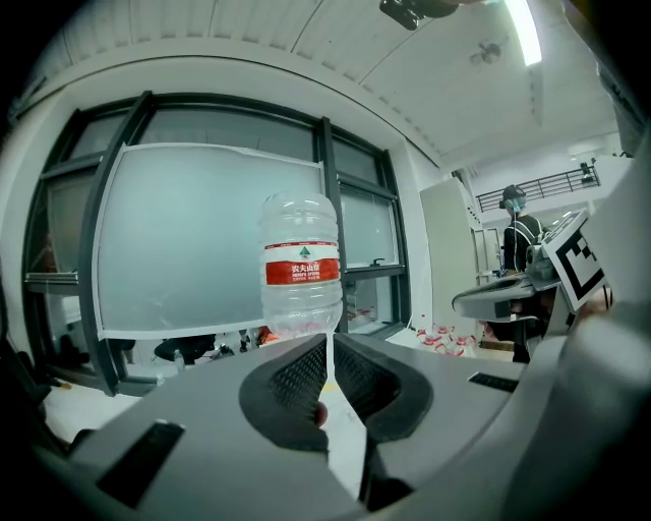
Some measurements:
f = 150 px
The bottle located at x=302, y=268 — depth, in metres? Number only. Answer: 0.35
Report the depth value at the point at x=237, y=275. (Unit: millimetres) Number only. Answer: 834
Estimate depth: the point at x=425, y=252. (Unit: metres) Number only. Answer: 1.37
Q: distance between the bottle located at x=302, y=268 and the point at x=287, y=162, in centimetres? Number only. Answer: 107
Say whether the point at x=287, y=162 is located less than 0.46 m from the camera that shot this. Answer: no
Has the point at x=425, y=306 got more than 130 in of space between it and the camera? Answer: no
